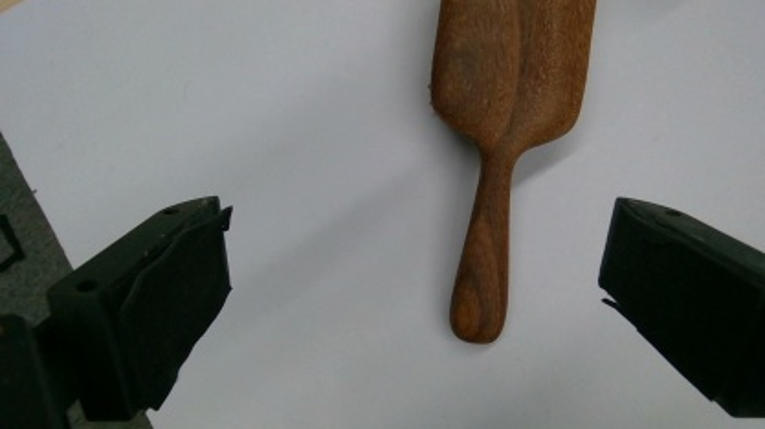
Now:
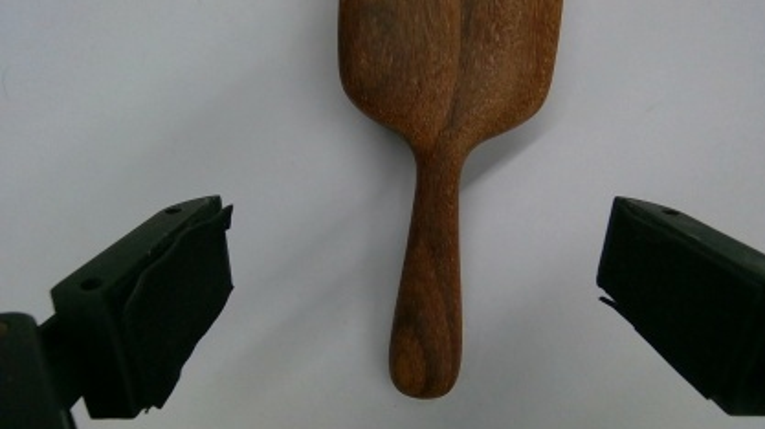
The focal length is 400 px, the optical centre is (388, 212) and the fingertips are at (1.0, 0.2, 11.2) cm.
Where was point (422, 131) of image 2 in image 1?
[488, 136]
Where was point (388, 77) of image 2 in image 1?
[466, 98]
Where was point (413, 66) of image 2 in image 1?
[485, 92]
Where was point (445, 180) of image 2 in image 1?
[502, 172]
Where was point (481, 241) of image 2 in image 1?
[524, 228]
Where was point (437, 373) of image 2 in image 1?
[489, 319]
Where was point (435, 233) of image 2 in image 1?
[492, 211]
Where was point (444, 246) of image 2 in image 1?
[499, 221]
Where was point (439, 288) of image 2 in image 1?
[493, 252]
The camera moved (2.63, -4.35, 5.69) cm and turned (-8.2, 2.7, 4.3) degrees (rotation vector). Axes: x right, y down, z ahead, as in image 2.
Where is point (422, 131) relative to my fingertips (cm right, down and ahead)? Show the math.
Match in image 1: (488, 136)
Lens distortion: small
Without the rotation = (488, 136) rotated by (8.2, -2.7, -4.3) degrees = (463, 69)
Disparity in y = 69 - 131 = -62 px
Pixels from centre = 69 - 212 = -143 px
Depth = (focal length * move down - pixels from centre * move ahead) / disparity = (400 * (-4.35) - (-143) * 5.69) / (-62) = (-1740 - (-813.67)) / (-62) = -926.33 / (-62) = 14.9 cm
Right of the camera = (x - centre x) * depth / focal length = (422 - 388) * 14.9 / 400 = 1.3 cm
Down from the camera = (y - centre y) * depth / focal length = (131 - 212) * 14.9 / 400 = -3.0 cm
Offset = (right, down, depth) - fingertips = (1.3, -3.0, 14.9) - (1.0, 0.2, 11.2) = (0.3, -3.2, 3.7) cm
Between the fingers? no
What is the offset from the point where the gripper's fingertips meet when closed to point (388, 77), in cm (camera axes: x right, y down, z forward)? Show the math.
Match in image 1: (466, 98)
Lens distortion: small
Without the rotation = (466, 98) rotated by (8.2, -2.7, -4.3) degrees = (439, 29)
Disparity in x = 439 - 388 = 51 px
Pixels from centre = 439 - 388 = 51 px
Depth = (focal length * move right - pixels from centre * move ahead) / disparity = (400 * 2.63 - 51 * 5.69) / 51 = (1052 - 290.19) / 51 = 761.81 / 51 = 14.9 cm
Right of the camera = (x - centre x) * depth / focal length = (388 - 388) * 14.9 / 400 = 0.0 cm
Down from the camera = (y - centre y) * depth / focal length = (77 - 212) * 14.9 / 400 = -5.0 cm
Offset = (right, down, depth) - fingertips = (0.0, -5.0, 14.9) - (1.0, 0.2, 11.2) = (-1.0, -5.2, 3.7) cm
Between the fingers? no
